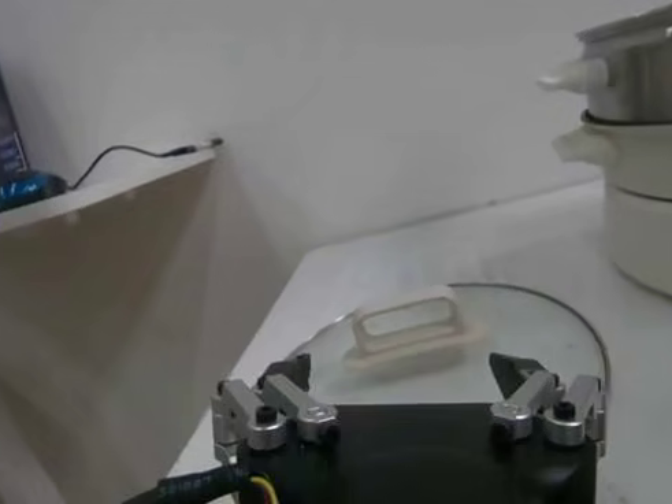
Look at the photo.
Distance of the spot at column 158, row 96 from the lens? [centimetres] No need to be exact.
roughly 75cm
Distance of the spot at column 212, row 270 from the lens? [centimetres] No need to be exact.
roughly 83cm
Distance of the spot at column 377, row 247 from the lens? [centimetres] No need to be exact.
roughly 69cm
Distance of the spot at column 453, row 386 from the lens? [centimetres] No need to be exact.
roughly 34cm
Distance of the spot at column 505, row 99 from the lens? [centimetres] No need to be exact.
roughly 65cm
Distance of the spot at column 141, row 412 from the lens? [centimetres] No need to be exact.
roughly 98cm
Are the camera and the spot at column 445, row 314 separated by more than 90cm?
no
